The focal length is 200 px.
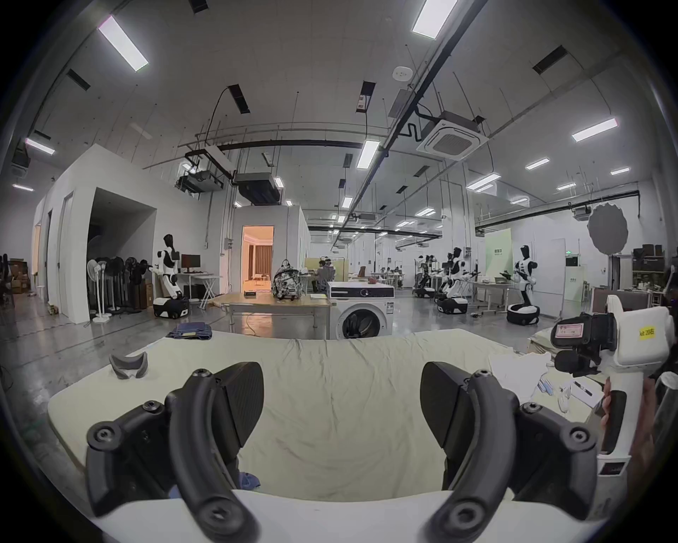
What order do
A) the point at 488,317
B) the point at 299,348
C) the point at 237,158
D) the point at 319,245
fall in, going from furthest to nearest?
1. the point at 319,245
2. the point at 237,158
3. the point at 488,317
4. the point at 299,348

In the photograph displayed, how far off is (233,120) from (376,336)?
6717 millimetres

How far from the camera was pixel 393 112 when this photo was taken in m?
4.332

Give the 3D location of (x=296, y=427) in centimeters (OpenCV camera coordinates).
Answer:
(-11.9, 42.9, 44.2)

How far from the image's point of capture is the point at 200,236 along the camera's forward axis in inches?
210.94

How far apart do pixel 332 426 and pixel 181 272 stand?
585.9 centimetres

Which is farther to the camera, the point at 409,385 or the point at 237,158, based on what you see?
the point at 237,158

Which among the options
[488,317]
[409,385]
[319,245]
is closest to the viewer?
[409,385]

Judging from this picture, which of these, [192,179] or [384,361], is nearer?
[384,361]

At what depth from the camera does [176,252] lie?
3.012 metres

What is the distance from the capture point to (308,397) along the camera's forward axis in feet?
1.958

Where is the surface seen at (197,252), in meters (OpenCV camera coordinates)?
(-4.385, -0.611, 5.196)

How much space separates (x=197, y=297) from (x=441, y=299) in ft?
21.201

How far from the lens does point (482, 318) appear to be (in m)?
3.651

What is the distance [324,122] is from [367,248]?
17.796 ft

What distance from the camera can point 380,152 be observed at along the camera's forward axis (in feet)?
13.338

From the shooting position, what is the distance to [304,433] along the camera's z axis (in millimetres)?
420

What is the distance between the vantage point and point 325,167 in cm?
774.0

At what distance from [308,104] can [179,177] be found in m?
4.241

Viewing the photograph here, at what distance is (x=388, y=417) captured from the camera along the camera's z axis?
49.3cm

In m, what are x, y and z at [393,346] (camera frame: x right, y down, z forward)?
(0.307, 0.426, 1.068)

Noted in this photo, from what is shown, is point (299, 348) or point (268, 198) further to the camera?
point (268, 198)

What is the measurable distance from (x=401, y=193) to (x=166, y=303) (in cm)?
993.0
